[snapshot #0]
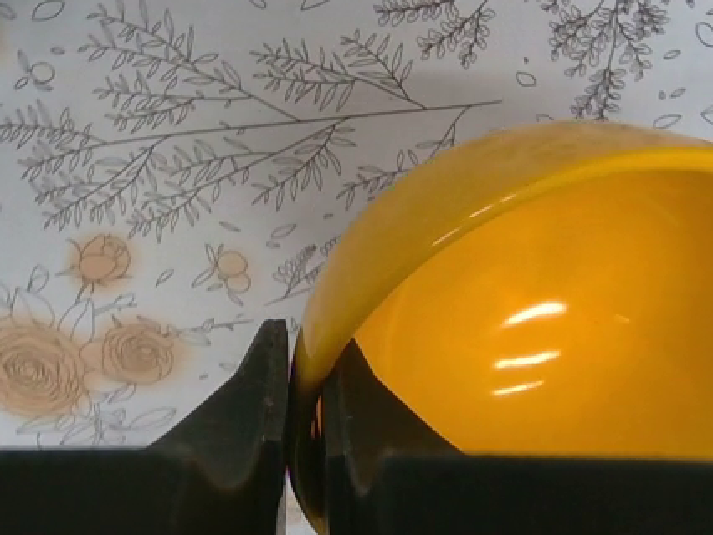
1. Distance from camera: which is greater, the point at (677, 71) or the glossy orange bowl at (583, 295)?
point at (677, 71)
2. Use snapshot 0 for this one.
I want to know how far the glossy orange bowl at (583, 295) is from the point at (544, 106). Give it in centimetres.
7.2
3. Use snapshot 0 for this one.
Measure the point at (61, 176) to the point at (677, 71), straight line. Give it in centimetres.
20.0
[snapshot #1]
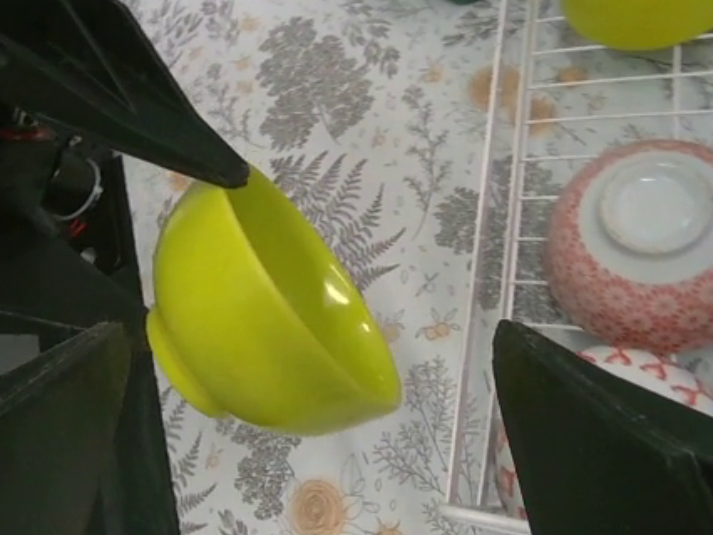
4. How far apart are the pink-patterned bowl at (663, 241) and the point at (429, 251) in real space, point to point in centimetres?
18.1
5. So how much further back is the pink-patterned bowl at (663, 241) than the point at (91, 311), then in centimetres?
8.3
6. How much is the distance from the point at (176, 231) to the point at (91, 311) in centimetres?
5.2
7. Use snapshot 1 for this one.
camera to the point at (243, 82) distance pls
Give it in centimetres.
60.2
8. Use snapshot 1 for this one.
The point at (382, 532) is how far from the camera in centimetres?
41.5
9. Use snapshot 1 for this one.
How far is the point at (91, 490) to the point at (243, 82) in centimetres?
52.8
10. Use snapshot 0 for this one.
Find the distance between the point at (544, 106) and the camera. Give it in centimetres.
21.2
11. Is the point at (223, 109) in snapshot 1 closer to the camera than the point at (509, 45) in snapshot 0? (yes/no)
no
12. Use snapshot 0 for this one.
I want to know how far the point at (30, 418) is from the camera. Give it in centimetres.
25.0
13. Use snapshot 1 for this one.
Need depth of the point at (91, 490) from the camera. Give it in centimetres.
12.2
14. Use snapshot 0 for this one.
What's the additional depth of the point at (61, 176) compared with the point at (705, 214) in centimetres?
6.6
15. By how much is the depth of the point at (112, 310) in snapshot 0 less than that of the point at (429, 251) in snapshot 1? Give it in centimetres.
23.6
